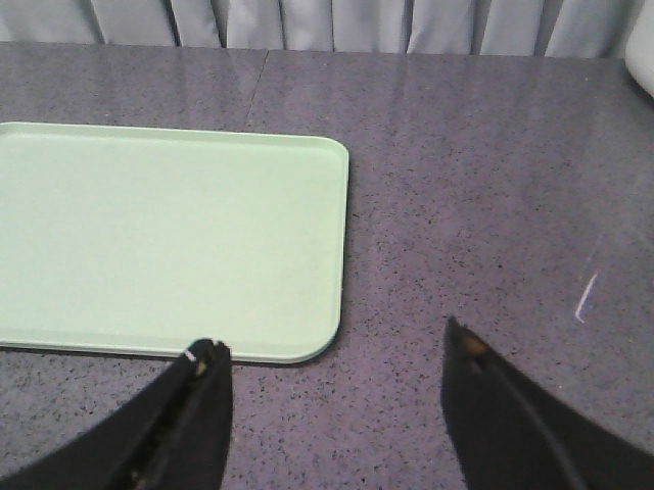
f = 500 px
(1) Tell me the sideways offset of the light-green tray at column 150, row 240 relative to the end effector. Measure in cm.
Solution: 14.5 centimeters to the left
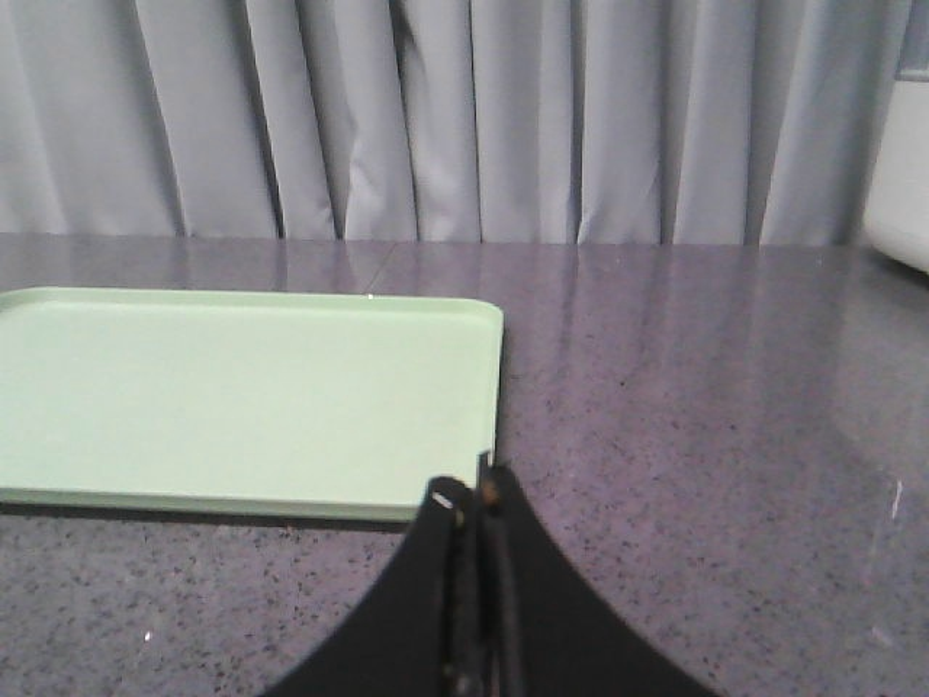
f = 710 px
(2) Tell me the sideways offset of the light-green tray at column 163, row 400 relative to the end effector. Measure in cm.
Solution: 16.8 centimeters to the left
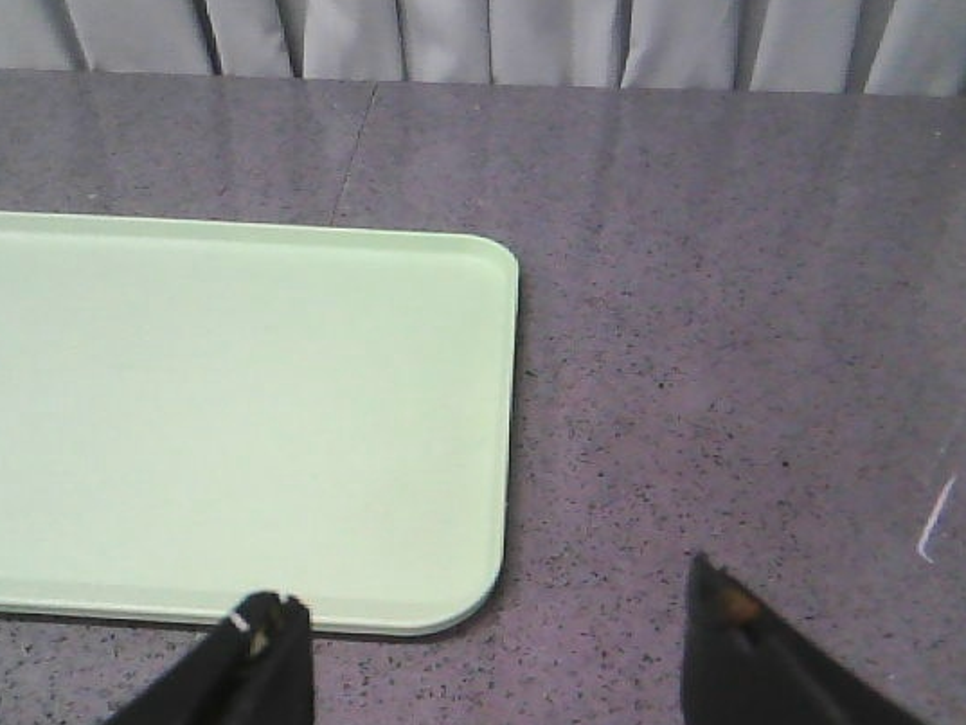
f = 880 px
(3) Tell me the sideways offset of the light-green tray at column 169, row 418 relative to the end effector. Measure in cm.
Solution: 14.4 centimeters to the left
